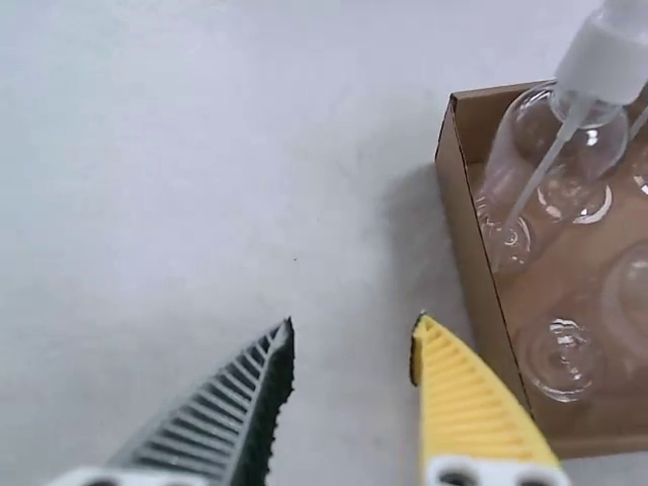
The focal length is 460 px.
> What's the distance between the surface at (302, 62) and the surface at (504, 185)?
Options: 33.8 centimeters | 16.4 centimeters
16.4 centimeters
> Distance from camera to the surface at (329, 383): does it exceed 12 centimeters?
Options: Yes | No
Yes
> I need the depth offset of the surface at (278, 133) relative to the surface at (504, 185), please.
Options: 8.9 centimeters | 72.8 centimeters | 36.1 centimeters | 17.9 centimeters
8.9 centimeters
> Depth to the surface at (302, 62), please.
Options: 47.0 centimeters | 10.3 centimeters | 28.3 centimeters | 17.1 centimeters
28.3 centimeters
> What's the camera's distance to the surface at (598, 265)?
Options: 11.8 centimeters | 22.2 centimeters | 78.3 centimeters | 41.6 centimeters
22.2 centimeters
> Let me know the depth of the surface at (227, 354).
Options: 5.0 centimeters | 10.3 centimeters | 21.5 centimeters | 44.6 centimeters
21.5 centimeters
